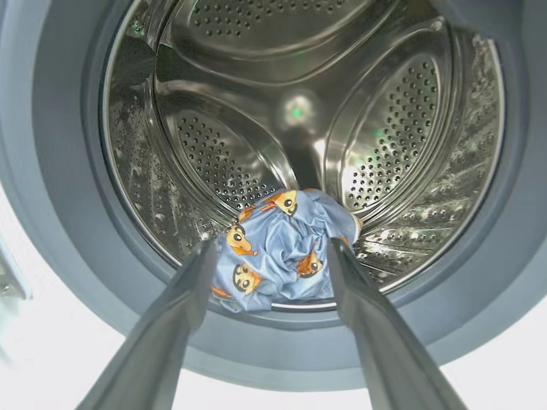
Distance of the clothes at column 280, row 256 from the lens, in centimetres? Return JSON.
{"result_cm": 26.4}

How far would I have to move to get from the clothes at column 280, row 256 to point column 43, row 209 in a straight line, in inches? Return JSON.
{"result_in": 7.1}

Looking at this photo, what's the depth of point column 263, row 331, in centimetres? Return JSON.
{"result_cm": 25.1}

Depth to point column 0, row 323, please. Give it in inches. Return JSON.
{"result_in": 7.8}

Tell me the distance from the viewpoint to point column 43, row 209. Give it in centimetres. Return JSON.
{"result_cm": 15.5}

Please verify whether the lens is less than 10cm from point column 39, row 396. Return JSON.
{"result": false}

